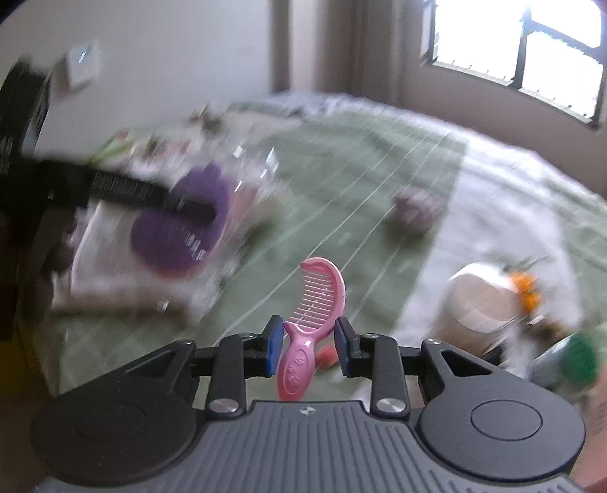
[request] Need depth of point (489, 165) from the camera. Answer in a sentence.
[reply] It's roughly 0.709 m from the lens.
[request] i need the depth for point (526, 327)
Answer in a sentence.
[reply] It's roughly 0.290 m from the lens.
[request] What's the distance from my viewpoint to point (429, 100)? Tell me briefly.
[reply] About 1.689 m.
[request] What distance separates point (86, 283) from the camera? Answer in a sentence.
[reply] The depth is 0.292 m.
